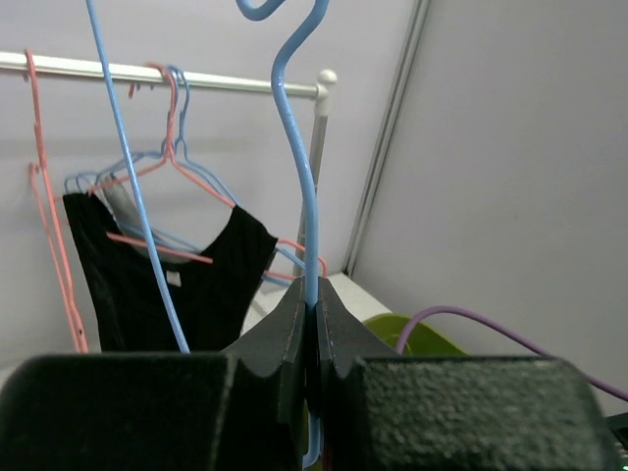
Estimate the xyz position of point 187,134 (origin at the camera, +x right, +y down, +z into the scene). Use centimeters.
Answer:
(-22.3, -18.6, 66.7)

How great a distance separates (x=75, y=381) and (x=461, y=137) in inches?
35.60

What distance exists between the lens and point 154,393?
32 millimetres

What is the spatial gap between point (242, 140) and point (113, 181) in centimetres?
27.9

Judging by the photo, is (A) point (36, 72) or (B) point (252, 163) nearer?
(A) point (36, 72)

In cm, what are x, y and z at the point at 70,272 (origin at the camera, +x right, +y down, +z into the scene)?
(-39.9, 5.0, 61.8)

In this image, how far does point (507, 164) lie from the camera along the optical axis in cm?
77.3

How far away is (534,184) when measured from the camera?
0.740 meters

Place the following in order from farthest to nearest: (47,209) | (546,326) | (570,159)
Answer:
(546,326), (570,159), (47,209)

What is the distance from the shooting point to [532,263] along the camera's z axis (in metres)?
0.765

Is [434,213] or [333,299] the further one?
[434,213]

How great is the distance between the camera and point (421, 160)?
92.3 cm

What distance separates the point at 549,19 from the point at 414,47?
0.929ft

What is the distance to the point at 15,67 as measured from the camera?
338 millimetres

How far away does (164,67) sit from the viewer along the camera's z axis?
16.19 inches

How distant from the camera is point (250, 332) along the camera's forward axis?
0.300ft

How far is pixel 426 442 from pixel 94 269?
1.883 ft
